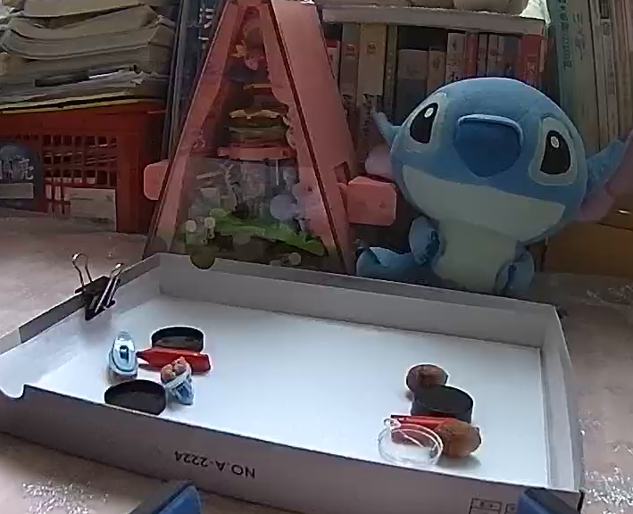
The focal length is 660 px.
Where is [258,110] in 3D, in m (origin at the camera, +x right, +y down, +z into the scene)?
(-0.047, -0.119, 0.527)

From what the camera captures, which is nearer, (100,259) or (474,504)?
(474,504)

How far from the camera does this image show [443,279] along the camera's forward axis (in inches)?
19.07

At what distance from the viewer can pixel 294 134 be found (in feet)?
1.641

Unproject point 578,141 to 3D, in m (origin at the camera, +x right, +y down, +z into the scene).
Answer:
(0.196, -0.092, 0.475)

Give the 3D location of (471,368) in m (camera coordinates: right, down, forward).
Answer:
(0.100, 0.071, 0.416)

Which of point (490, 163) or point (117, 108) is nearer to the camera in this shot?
point (490, 163)

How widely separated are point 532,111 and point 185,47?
35.0 centimetres

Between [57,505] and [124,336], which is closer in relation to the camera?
[57,505]

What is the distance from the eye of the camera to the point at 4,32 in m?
0.687

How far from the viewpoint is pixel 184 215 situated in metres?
0.558

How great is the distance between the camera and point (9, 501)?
0.262 metres

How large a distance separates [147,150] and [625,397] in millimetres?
498

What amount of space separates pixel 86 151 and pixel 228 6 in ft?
0.869

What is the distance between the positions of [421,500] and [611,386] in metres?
0.214

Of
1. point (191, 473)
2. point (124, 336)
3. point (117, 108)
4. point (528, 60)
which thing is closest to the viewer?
point (191, 473)

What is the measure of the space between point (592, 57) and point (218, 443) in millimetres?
507

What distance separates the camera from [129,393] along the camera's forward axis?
1.155 feet

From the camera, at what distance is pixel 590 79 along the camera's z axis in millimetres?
579

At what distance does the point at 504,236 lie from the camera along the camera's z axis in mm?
476

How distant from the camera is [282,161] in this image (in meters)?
0.530

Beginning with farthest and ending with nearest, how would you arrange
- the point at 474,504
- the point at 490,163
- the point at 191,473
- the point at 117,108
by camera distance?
the point at 117,108 → the point at 490,163 → the point at 191,473 → the point at 474,504

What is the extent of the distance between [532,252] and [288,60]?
0.846ft
